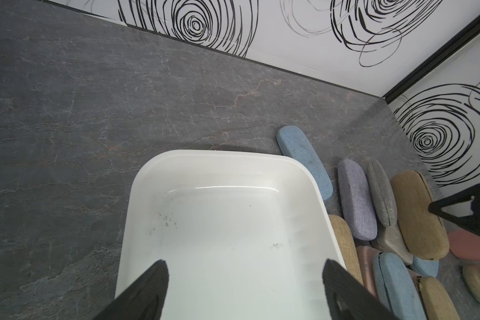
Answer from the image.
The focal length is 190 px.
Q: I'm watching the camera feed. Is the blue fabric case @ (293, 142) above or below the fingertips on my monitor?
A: Above.
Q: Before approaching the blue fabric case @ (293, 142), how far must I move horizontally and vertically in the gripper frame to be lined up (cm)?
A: Right: 9.3 centimetres / down: 4.9 centimetres.
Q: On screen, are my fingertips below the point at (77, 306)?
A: No.
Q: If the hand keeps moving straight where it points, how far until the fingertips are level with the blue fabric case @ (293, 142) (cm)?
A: ~28.4 centimetres.
